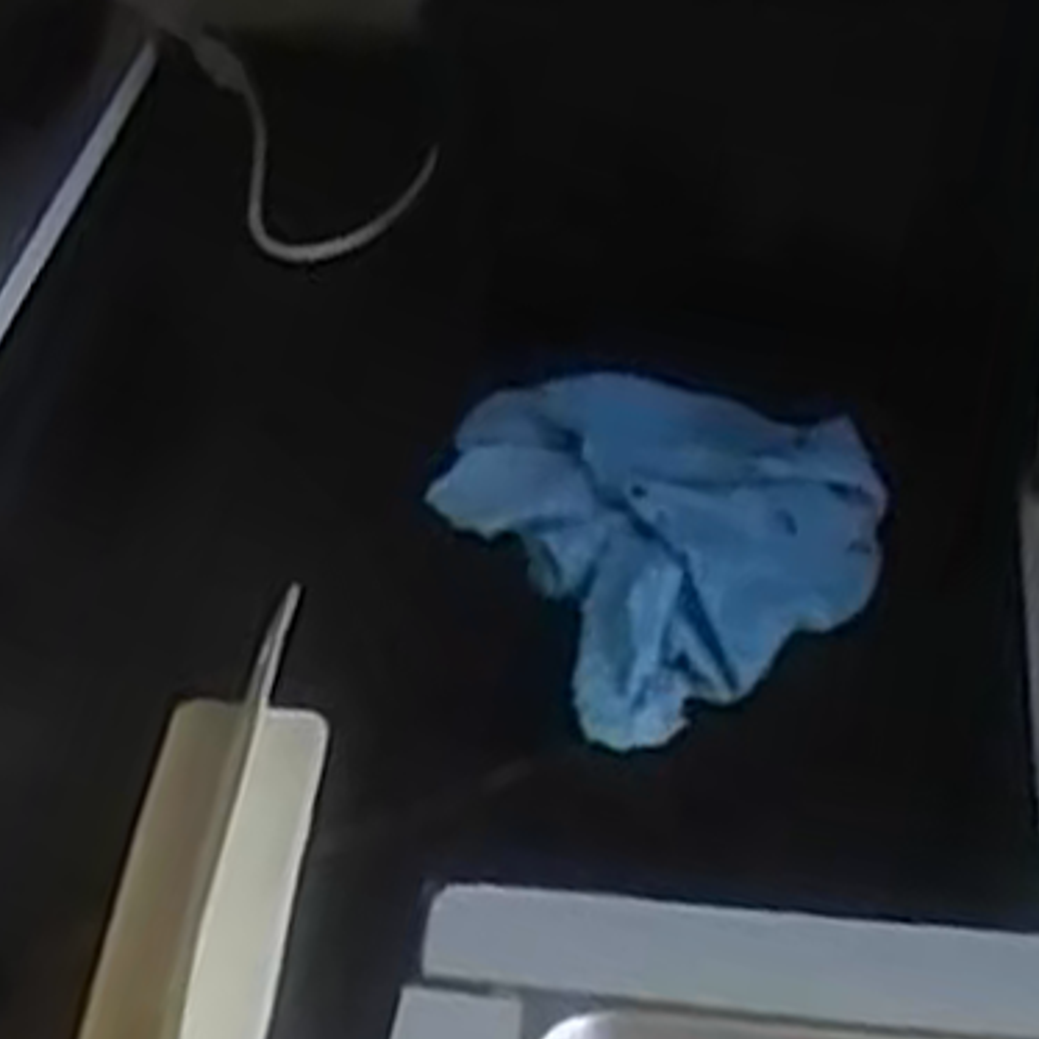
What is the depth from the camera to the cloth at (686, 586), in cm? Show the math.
Edge pixels: (570, 701), (886, 489)
Real size across the line of sight ~ 14.2 cm
Size in pixels = sqrt((886 - 570)**2 + (701 - 489)**2) = 381 px
Focal length ~ 2110 px
Depth = focal length * real size / size in pixels = 2110 * 14.2 / 381 = 78.6 cm
